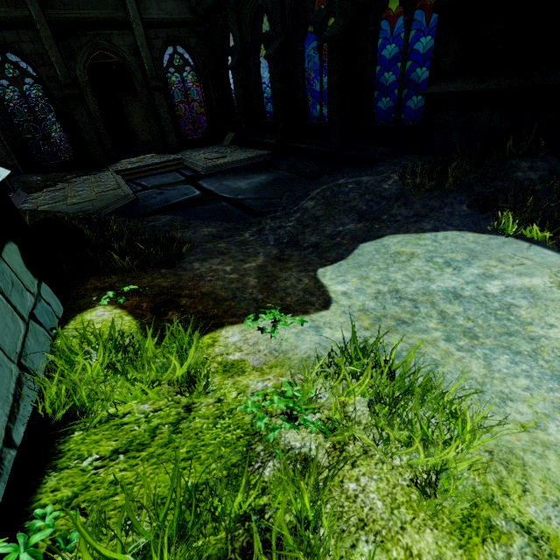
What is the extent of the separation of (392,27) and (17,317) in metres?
21.8

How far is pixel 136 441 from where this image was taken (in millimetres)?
1518

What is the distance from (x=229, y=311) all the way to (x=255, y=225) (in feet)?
11.8

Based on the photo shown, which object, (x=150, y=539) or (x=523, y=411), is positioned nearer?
(x=150, y=539)

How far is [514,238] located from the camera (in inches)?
159

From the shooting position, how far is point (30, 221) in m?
6.46

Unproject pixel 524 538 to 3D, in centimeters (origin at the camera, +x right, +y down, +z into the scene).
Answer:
(104, 110, 119)

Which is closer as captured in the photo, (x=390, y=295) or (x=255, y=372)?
(x=255, y=372)

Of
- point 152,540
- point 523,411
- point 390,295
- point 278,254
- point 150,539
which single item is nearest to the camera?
point 152,540

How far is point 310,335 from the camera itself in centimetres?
269

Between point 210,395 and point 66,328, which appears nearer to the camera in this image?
point 210,395

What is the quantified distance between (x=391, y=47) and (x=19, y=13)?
63.1 ft

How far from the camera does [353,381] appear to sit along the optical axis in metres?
2.12

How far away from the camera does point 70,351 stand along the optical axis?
2096 millimetres

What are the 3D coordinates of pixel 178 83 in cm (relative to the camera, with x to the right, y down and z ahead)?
(-694, -1348, 1922)

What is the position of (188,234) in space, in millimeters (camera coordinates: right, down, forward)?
(-1947, -978, 5961)

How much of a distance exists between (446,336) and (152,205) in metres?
8.54

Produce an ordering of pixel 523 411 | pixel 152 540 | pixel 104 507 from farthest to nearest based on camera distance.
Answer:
pixel 523 411
pixel 104 507
pixel 152 540

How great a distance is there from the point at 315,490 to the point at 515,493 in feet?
3.27

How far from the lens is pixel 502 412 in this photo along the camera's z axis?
6.11 ft

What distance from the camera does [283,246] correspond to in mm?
5117

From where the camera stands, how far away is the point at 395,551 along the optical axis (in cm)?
112

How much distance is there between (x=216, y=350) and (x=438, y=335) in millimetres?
2130
